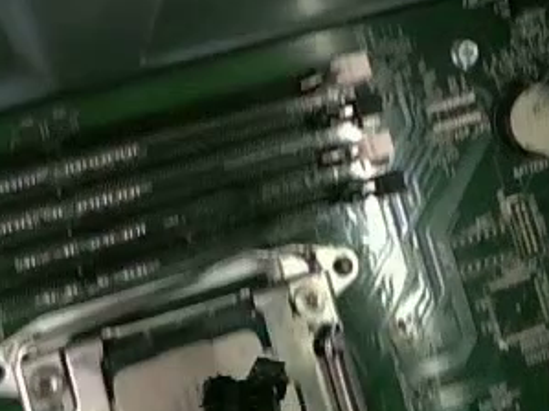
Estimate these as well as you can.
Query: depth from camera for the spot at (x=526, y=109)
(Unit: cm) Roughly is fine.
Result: 21 centimetres
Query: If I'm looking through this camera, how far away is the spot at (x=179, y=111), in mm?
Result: 192 millimetres
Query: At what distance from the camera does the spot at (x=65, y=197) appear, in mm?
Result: 185 millimetres
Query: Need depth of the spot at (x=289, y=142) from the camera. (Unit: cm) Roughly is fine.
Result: 20 centimetres
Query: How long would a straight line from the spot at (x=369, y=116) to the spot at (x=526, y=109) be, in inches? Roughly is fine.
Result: 2 inches
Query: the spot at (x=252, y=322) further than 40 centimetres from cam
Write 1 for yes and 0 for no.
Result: 0
